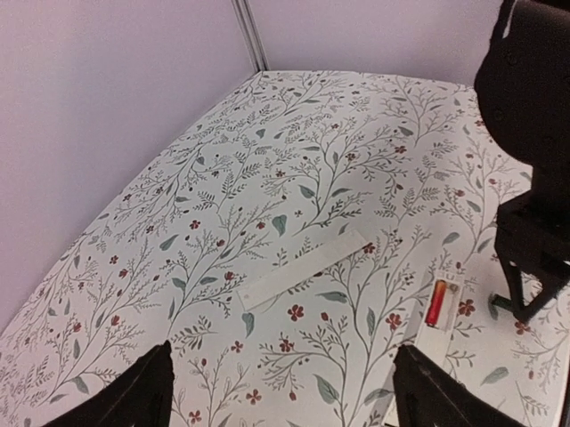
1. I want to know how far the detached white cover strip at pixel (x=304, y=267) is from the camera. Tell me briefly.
I'd say 12.6 in.
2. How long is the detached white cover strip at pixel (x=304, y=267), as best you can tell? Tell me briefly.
5.8 in end to end.
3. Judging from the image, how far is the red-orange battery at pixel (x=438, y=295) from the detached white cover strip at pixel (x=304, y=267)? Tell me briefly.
That's roughly 5.6 in.
